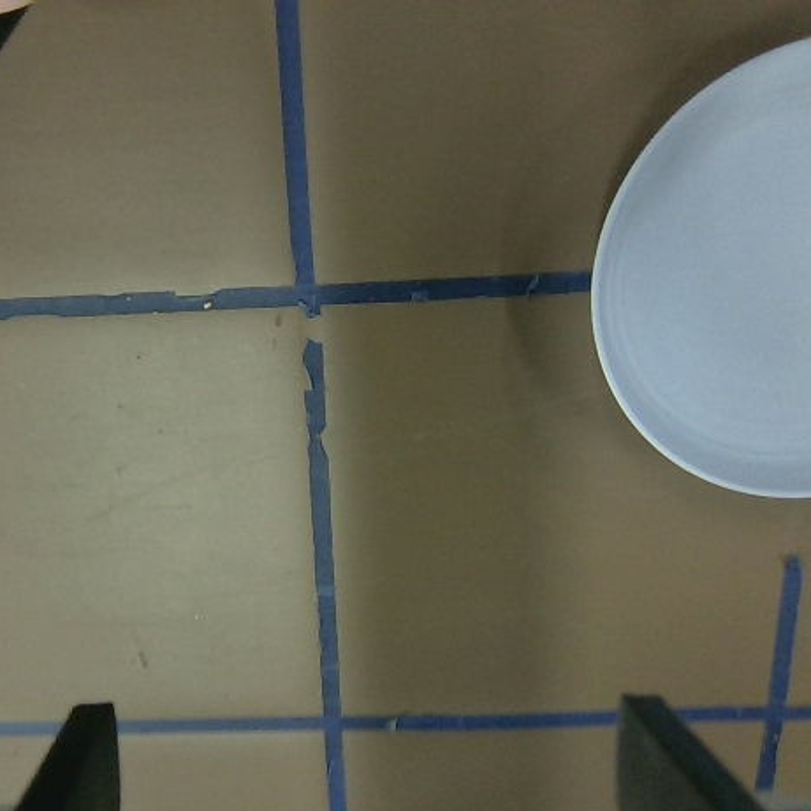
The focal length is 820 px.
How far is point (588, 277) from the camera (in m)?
0.380
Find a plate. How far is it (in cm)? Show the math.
Location: (723, 268)
Edge pixels: (723, 78), (723, 484)
Apparent size = 484 - 78 = 406 px
Physical size ~ 17.9 cm
Distance from the camera = focal length * physical size / apparent size = 820 * 17.9 / 406 = 36.2 cm
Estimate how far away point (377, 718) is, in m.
0.454
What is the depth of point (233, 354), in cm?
39.7
